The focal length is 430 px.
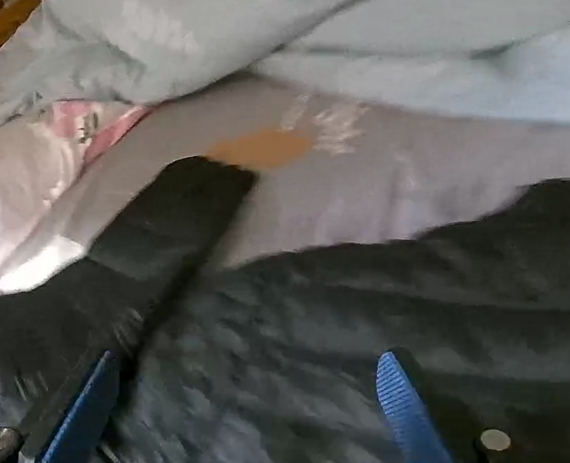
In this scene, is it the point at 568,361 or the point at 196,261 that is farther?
the point at 196,261

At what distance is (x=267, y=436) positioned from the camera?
0.210 metres

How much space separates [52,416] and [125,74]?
57.4cm

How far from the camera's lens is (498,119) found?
0.372m

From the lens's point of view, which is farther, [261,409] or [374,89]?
[374,89]

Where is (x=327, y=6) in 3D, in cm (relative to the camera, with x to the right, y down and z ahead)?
(4.9, -23.7, 40.7)

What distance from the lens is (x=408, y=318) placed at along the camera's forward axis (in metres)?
0.224

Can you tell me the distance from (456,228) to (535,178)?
0.408 feet

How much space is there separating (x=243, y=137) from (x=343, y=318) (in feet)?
0.944

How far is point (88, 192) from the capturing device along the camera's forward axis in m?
0.490

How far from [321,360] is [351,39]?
0.349 metres

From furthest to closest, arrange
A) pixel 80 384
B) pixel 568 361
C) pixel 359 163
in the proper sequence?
1. pixel 359 163
2. pixel 568 361
3. pixel 80 384

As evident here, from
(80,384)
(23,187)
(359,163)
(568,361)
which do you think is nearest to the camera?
(80,384)

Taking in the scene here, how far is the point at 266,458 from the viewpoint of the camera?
199 mm

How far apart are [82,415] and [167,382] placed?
0.516ft

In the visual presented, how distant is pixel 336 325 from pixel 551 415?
5.00 inches

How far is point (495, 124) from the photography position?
371mm

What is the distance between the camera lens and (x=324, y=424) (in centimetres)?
20.2

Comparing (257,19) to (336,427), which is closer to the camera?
(336,427)

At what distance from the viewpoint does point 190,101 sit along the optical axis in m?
0.577

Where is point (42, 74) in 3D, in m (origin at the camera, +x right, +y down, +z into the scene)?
(-0.386, -0.257, 0.577)

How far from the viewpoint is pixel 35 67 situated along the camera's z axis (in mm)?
583

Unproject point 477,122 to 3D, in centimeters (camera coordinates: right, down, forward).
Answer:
(19.1, -10.7, 38.2)
